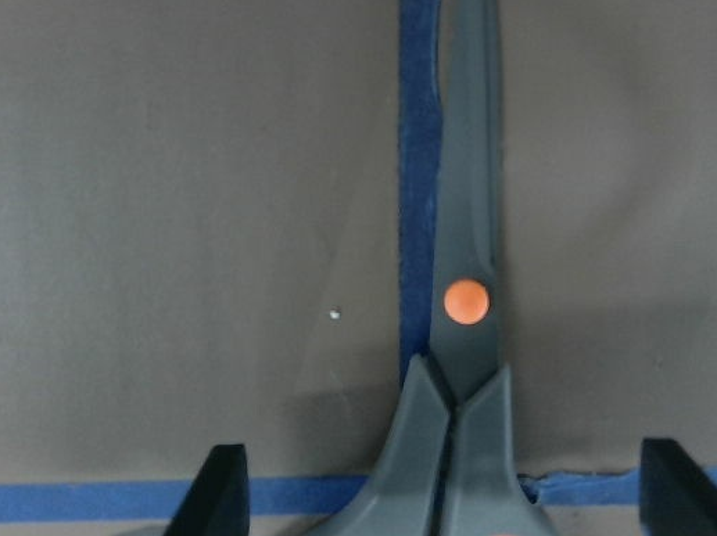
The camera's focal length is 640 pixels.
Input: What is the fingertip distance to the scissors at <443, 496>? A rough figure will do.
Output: 1 centimetre.
